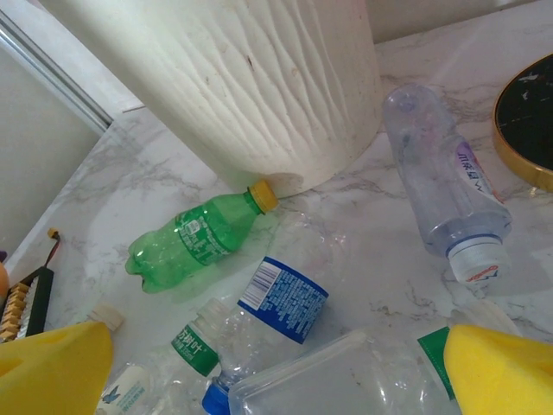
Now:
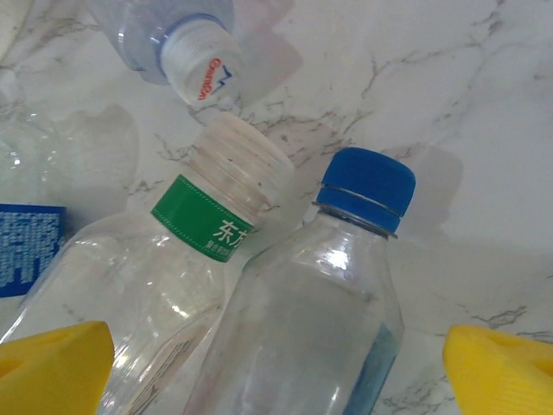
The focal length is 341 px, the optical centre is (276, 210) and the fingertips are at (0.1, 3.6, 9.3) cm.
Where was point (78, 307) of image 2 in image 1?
[358, 374]
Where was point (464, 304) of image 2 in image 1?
out of view
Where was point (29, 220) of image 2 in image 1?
[317, 296]
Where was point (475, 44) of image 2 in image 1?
out of view
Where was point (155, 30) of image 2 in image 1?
[456, 232]
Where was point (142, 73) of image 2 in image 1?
[427, 245]
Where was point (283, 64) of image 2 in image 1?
[534, 281]
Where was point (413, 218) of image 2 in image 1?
out of view
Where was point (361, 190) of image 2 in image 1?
out of view
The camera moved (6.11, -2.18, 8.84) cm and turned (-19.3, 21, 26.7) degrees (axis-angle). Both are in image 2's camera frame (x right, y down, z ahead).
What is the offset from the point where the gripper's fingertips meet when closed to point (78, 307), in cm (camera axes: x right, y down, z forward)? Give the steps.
Match in image 1: (358, 374)
Lens distortion: small
Corrected for the turn = (358, 374) rotated by (19.3, -21, -26.7) degrees = (265, 227)
Disparity in x = 265 − 78 = 187 px
Pixels from centre = 265 − 276 = -11 px
Depth = (focal length × move right − pixels from centre × move ahead) / disparity = (341 × 6.11 − (-11) × 8.84) / 187 = (2083.51 − (-97.24)) / 187 = 2180.75 / 187 = 11.7 cm
Right of the camera = (x − centre x) × depth / focal length = (78 − 276) × 11.7 / 341 = -6.8 cm
Down from the camera = (y − centre y) × depth / focal length = (307 − 210) × 11.7 / 341 = 3.3 cm
From the fingertips = (right, down, depth) − fingertips = (-6.8, 3.3, 11.7) − (0.1, 3.6, 9.3) = (-6.9, -0.3, 2.4) cm
Between the fingers? no
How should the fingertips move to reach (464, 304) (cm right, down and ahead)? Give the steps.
Match in image 1: out of view, so can't triangulate
Depth ≈ 13.0 cm
Right of the camera = (x − centre x) × depth / focal length = (464 − 276) × 13.0 / 341 = 7.2 cm
Down from the camera = (y − centre y) × depth / focal length = (304 − 210) × 13.0 / 341 = 3.6 cm
From the fingertips = (right, down, depth) − fingertips = (7.2, 3.6, 13.0) − (0.1, 3.6, 9.3) = (7.1, 0.0, 3.7) cm
Between the fingers? no
